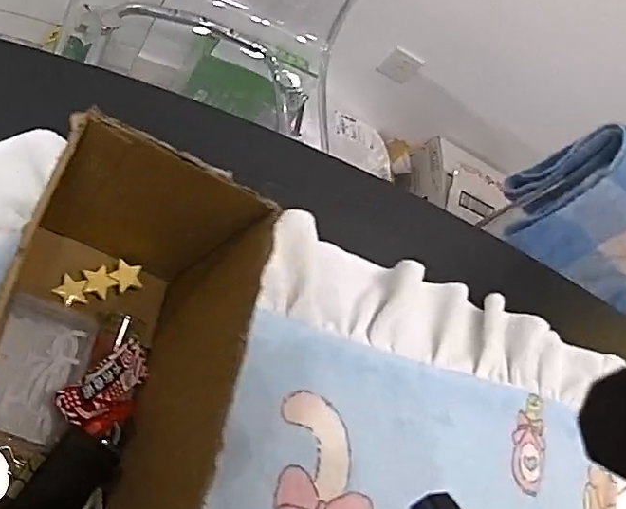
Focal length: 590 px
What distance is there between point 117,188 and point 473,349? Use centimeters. roughly 37.4 cm
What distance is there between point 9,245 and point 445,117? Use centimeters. roughly 136.8 cm
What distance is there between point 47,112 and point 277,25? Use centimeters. roughly 69.0 cm
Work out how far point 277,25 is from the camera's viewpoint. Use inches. roughly 39.6 in
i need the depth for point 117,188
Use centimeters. roughly 29.2 cm
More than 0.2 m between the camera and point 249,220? yes
